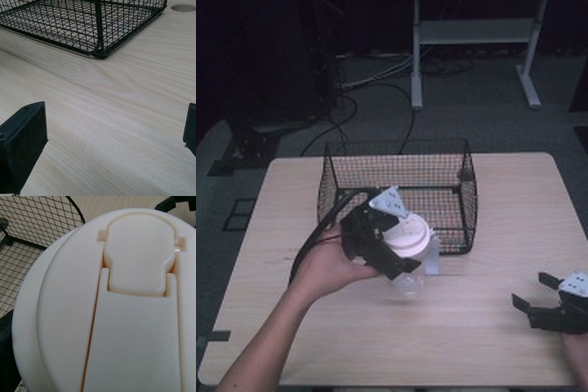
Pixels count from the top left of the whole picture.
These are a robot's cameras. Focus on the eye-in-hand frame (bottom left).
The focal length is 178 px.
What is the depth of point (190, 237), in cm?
7.1
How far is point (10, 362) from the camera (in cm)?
6.7
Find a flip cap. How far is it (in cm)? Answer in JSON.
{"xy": [140, 257], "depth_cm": 6.7}
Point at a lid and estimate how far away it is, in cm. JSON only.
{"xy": [140, 306], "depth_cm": 5.9}
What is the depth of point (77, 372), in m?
0.053
